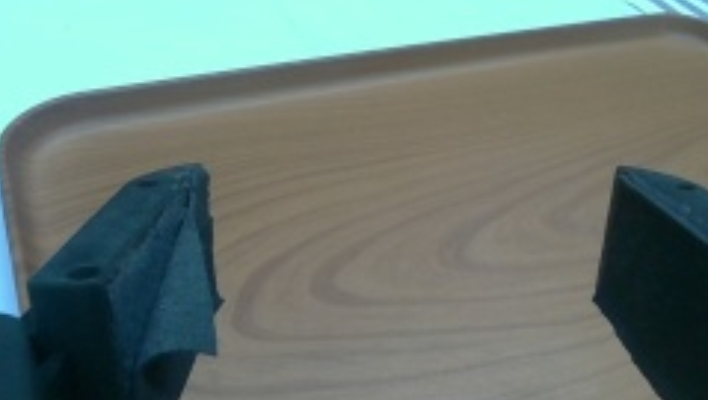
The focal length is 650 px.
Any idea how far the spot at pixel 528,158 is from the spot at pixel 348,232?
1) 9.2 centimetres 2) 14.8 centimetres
1
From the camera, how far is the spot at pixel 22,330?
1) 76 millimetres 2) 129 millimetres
1
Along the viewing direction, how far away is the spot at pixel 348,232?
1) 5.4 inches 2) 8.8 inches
2
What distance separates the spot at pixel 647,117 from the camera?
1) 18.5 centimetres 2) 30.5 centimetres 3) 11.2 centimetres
2
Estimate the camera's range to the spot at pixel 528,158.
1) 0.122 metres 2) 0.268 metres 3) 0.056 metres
2
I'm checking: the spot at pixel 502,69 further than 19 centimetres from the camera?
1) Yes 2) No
1
